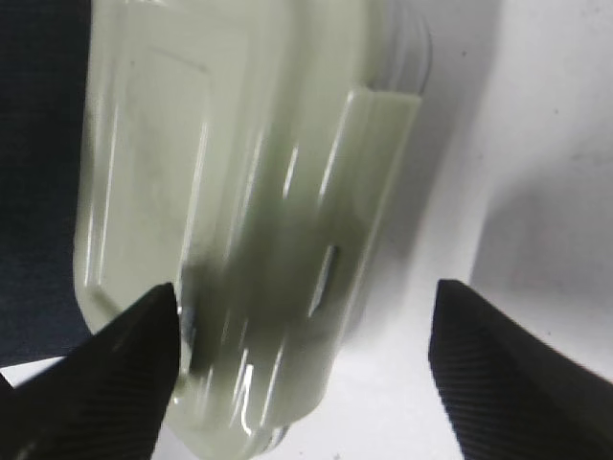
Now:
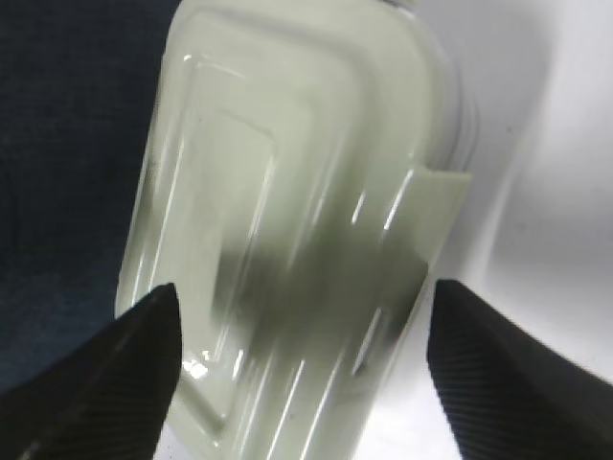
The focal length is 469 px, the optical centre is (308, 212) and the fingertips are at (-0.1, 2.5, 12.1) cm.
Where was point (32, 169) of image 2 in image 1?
out of view
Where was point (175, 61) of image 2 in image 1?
[103, 2]
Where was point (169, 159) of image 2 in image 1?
[106, 110]
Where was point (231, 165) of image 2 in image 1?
[169, 108]
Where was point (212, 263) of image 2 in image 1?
[159, 217]
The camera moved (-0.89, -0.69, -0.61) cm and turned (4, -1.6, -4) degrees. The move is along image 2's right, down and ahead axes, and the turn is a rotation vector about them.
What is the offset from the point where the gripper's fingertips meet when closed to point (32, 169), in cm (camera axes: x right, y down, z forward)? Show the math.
In image 1: out of view, so can't triangulate
Estimated depth ~ 16.8 cm
Right of the camera = (x - centre x) * depth / focal length = (32 - 308) * 16.8 / 469 = -9.9 cm
Down from the camera = (y - centre y) * depth / focal length = (169 - 212) * 16.8 / 469 = -1.5 cm
Offset = (right, down, depth) - fingertips = (-9.9, -1.5, 16.8) - (-0.1, 2.5, 12.1) = (-9.8, -4.0, 4.7) cm
Between the fingers? no
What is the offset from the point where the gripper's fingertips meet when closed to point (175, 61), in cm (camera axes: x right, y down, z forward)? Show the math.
In image 1: (103, 2)
Lens distortion: small
Corrected for the turn = (103, 2) rotated by (-4, 1.6, 4) degrees = (137, 30)
Disparity in x = 137 - 175 = -38 px
Pixels from centre = 137 - 308 = -171 px
Depth = (focal length * move right - pixels from centre * move ahead) / disparity = (469 * (-0.89) - (-171) * (-0.61)) / (-38) = (-417.41 - 104.31) / (-38) = -521.72 / (-38) = 13.7 cm
Right of the camera = (x - centre x) * depth / focal length = (175 - 308) * 13.7 / 469 = -3.9 cm
Down from the camera = (y - centre y) * depth / focal length = (61 - 212) * 13.7 / 469 = -4.4 cm
Offset = (right, down, depth) - fingertips = (-3.9, -4.4, 13.7) - (-0.1, 2.5, 12.1) = (-3.8, -6.9, 1.6) cm
Between the fingers? no
